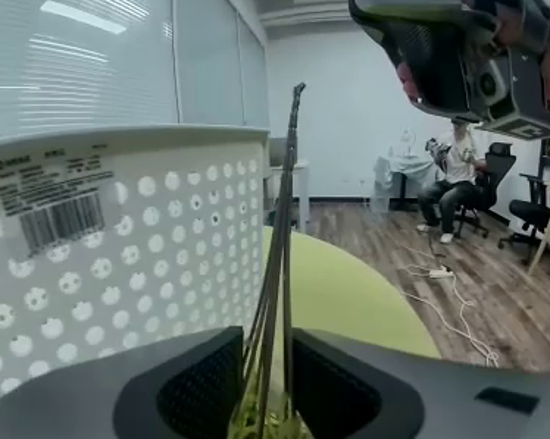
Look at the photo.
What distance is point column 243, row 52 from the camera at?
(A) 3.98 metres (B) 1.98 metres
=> B
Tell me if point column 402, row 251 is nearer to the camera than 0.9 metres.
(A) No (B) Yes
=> A
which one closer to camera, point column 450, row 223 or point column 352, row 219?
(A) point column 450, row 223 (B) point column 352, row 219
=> A
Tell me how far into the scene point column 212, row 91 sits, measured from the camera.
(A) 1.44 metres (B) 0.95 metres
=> A
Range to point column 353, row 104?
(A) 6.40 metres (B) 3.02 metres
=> B
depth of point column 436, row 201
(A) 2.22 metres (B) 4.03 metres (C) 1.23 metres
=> A
